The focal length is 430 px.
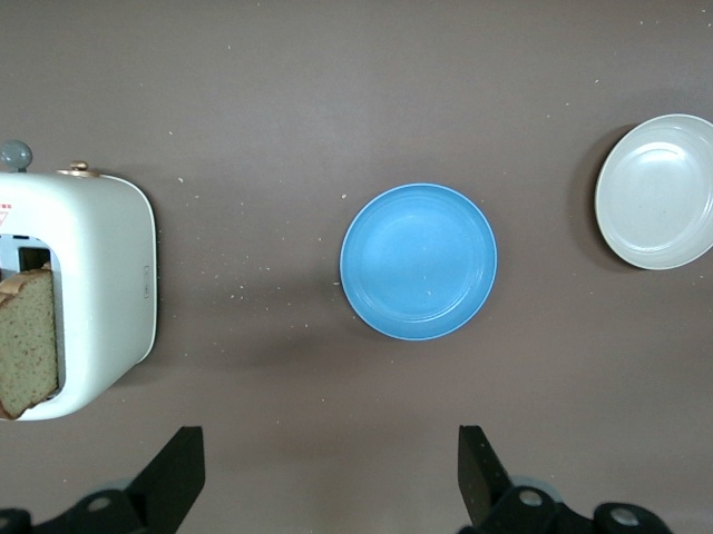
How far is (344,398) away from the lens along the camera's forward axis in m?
0.586

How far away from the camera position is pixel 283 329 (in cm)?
56.0

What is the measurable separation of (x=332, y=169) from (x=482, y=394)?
36.9 cm

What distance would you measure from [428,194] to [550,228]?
0.177 m

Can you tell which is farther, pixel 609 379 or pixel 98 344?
pixel 609 379

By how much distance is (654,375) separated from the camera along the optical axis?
62.3 cm

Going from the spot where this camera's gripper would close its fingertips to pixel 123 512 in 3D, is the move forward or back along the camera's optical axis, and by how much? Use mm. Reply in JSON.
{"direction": "back", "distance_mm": 64}

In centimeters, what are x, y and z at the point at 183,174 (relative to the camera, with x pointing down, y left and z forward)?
(-11.7, 21.2, 51.4)

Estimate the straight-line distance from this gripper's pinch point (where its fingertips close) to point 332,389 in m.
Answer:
0.429

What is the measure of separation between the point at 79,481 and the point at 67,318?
33.3 centimetres

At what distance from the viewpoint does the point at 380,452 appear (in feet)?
1.983

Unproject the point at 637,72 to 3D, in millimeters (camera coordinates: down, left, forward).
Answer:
(-253, -352, 543)

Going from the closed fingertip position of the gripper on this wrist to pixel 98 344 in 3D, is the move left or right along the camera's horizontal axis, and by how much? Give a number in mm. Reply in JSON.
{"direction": "left", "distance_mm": 230}

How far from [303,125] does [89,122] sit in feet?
0.806

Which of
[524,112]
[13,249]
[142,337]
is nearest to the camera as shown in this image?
[13,249]

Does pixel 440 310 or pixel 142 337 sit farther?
pixel 440 310

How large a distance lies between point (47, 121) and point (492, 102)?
526mm

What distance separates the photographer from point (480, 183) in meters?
0.550

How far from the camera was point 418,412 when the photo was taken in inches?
23.57

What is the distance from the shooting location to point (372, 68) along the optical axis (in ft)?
1.684

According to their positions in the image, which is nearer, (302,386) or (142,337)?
(142,337)

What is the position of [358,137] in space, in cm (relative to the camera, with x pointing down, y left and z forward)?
(-16.4, 0.3, 52.6)

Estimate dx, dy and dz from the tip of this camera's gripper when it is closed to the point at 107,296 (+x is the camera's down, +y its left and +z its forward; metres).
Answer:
(-0.039, 0.227, 0.238)

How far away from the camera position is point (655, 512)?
2.182 feet

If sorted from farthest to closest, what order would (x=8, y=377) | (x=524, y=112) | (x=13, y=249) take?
(x=524, y=112) → (x=13, y=249) → (x=8, y=377)

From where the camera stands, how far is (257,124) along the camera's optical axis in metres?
0.512

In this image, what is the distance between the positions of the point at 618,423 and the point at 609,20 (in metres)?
0.550
